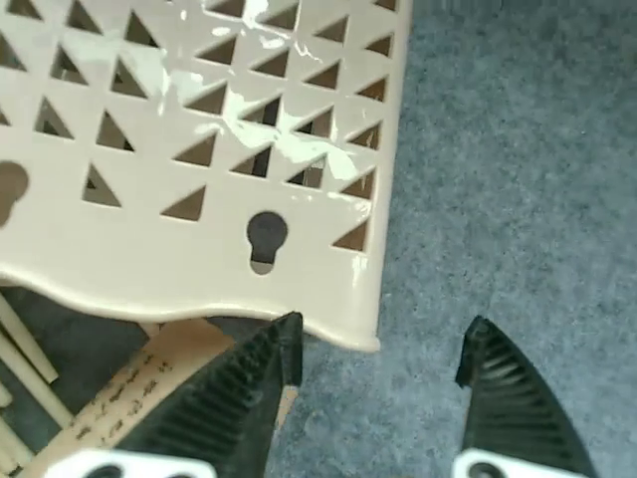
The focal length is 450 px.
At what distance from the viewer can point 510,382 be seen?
95 mm

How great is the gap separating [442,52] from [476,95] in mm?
27

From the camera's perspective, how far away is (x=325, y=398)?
7.68 inches

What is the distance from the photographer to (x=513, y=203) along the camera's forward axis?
0.720ft

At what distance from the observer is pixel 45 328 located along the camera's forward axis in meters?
0.183

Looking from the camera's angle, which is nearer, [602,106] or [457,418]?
[457,418]

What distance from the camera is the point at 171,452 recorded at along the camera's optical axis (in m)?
0.078

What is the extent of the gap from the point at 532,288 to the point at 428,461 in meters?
0.093

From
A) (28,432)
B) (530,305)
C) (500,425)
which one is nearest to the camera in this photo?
(500,425)

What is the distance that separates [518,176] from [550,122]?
0.034 meters

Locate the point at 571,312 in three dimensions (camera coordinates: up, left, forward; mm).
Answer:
(-35, -116, 217)

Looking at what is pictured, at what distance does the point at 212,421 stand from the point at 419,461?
0.464 ft

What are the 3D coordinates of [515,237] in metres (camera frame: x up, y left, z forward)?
(0.001, -0.089, 0.217)

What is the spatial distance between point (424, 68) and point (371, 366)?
14.5 cm

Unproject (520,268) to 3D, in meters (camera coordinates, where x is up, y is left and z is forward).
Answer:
(-0.014, -0.091, 0.216)

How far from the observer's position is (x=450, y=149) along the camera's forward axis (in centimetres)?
21.9

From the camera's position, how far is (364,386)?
0.650 ft

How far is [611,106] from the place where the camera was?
0.234 meters

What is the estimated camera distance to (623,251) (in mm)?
225

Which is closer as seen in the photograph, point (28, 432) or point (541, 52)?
point (28, 432)

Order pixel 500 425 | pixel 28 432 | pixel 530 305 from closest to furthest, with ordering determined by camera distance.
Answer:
1. pixel 500 425
2. pixel 28 432
3. pixel 530 305

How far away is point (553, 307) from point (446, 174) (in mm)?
82

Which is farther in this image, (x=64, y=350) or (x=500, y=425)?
(x=64, y=350)
